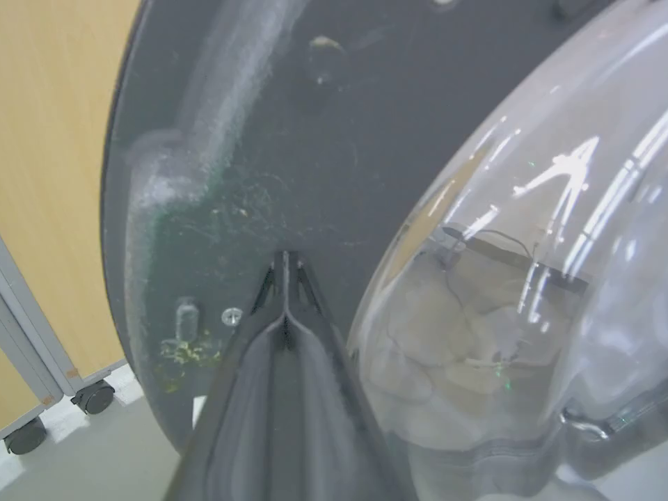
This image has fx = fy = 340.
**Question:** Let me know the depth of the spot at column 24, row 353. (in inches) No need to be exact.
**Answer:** It's roughly 20 in from the lens.

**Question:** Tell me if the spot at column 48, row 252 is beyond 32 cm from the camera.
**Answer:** Yes

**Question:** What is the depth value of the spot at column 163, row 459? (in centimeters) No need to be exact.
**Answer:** 56 cm.

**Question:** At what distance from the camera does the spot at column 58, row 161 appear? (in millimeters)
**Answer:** It's roughly 442 mm from the lens.

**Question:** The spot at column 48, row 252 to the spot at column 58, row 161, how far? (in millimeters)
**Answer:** 148 mm or so.

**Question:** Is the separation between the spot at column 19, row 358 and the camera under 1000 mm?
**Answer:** Yes

